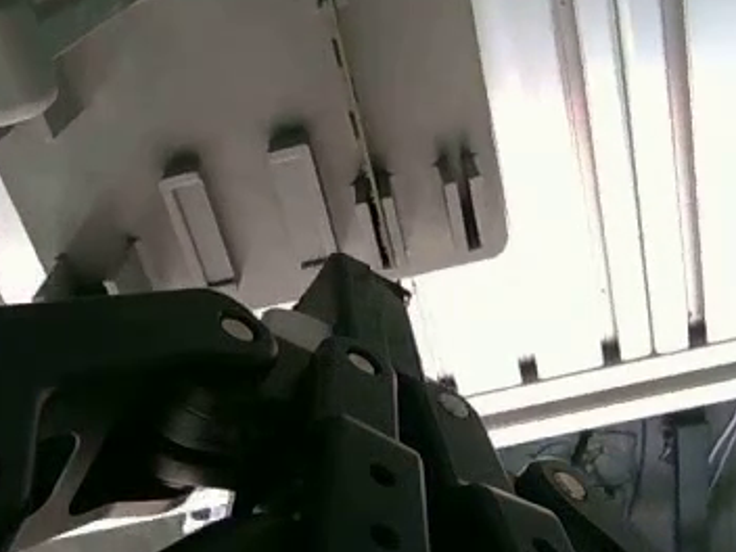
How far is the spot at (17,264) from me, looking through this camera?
About 378mm
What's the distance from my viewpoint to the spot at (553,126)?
About 356mm
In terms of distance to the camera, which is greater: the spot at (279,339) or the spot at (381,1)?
The spot at (381,1)
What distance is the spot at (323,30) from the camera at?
About 329mm
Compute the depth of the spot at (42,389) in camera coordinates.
About 85mm
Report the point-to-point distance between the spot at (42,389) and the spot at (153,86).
About 271mm
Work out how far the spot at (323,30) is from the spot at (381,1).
About 25mm
